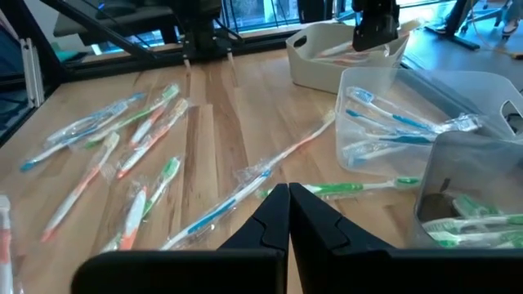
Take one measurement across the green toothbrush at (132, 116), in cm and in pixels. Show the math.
Real size ≈ 19.1 cm
Edge pixels: (86, 147), (178, 87)
Size in pixels = sqrt((178 - 86)^2 + (147 - 87)^2) = 110 px
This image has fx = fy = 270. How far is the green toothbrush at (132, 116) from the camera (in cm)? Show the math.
Distance = focal length * real size / size in pixels = 270 * 19.1 / 110 = 46.9 cm
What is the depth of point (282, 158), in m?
0.36
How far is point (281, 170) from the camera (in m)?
0.35
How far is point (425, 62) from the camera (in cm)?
247.1
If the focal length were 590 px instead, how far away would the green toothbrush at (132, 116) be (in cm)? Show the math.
Distance = focal length * real size / size in pixels = 590 * 19.1 / 110 = 102.4 cm
